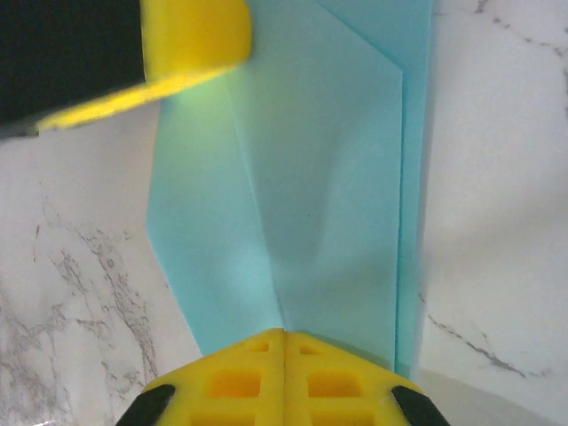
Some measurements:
farther item, the surface at [280, 345] vs the surface at [62, 232]: surface at [62, 232]
the surface at [557, 192] camera depth (metres): 0.06
farther of the surface at [290, 29] and the surface at [207, 364]: surface at [290, 29]
